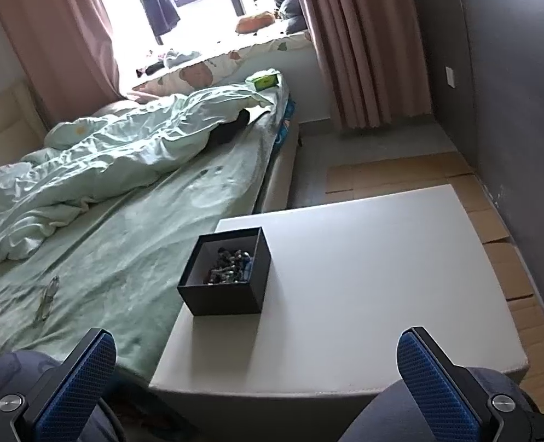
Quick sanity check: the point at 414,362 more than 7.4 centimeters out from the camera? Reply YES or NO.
YES
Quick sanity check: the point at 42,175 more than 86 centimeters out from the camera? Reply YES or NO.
YES
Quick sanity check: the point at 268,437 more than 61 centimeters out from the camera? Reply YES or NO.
NO
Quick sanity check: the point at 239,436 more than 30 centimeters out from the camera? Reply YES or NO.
YES
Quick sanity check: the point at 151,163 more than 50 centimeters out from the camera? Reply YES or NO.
YES
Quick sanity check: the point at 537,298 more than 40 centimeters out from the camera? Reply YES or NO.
YES
